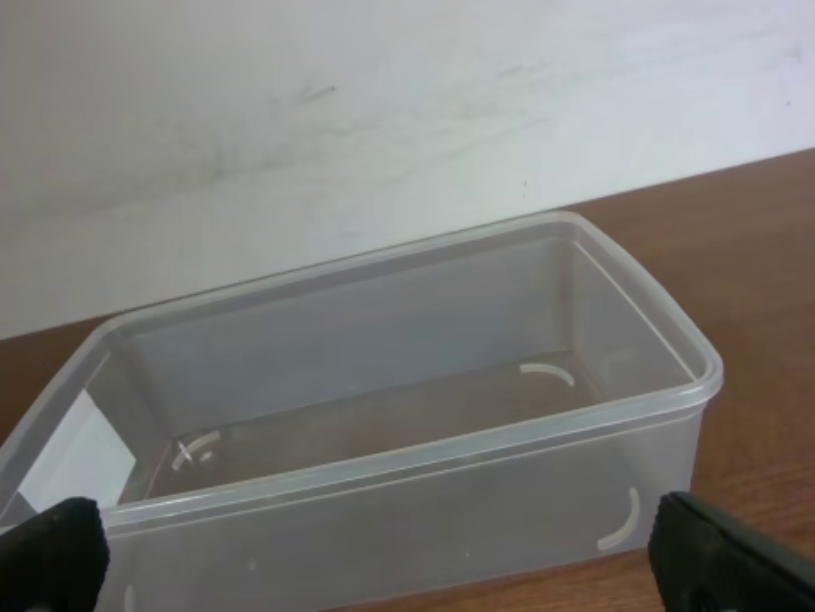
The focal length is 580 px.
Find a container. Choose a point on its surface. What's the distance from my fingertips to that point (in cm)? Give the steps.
Where the fingertips would meet: at (377, 526), depth ~ 9.5 cm
Container: at (387, 424), depth ~ 37.8 cm
Forward = object depth - fingertip depth = 37.8 - 9.5 = 28.3 cm
Right of the fingertips ~ 0.4 cm
Down from the fingertips ~ 3.3 cm
Distance = sqrt(forward**2 + right**2 + down**2) = sqrt(28.3**2 + 0.4**2 + 3.3**2) = 28.5 cm
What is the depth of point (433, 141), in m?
0.576
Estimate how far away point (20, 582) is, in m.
0.074
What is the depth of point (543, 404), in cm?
35.8
